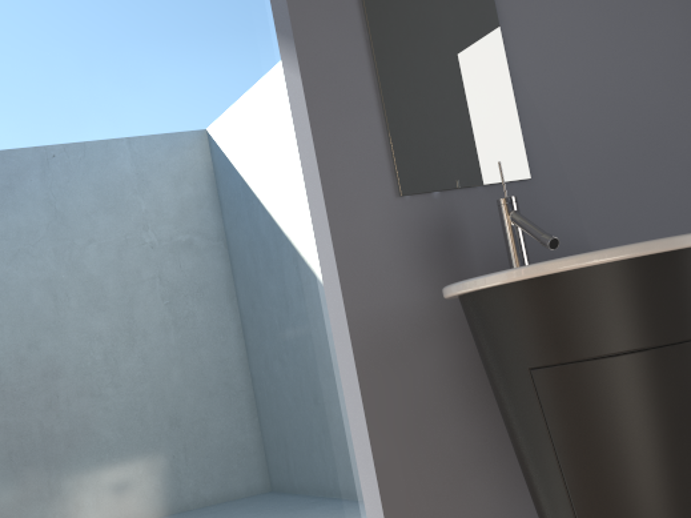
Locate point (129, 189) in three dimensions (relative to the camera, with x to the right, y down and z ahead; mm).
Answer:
(-479, -154, 2610)

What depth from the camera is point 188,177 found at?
266 centimetres

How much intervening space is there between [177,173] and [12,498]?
79 centimetres

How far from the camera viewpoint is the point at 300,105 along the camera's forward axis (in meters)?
2.71

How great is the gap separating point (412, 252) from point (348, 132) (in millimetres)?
313

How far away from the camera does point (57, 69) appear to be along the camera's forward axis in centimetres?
259

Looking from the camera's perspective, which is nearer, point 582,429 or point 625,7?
point 582,429

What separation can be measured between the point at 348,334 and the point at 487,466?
1.48ft

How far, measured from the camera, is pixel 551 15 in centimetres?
297

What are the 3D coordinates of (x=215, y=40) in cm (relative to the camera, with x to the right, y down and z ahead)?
(-30, -51, 274)

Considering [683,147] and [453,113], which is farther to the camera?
[683,147]

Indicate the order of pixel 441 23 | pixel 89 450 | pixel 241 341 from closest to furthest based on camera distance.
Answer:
1. pixel 89 450
2. pixel 241 341
3. pixel 441 23

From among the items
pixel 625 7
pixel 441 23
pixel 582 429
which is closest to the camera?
pixel 582 429

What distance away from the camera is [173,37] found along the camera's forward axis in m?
2.70

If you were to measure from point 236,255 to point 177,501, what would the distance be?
56 centimetres

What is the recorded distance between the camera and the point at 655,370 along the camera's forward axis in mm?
2143

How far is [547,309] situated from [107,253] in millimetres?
982

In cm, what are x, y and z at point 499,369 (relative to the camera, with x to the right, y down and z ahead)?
(30, 22, 231)

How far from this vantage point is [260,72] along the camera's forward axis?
277 cm

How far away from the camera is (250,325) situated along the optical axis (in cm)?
267

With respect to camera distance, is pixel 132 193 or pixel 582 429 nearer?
pixel 582 429

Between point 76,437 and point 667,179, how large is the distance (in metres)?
1.61

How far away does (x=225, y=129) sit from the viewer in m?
2.72
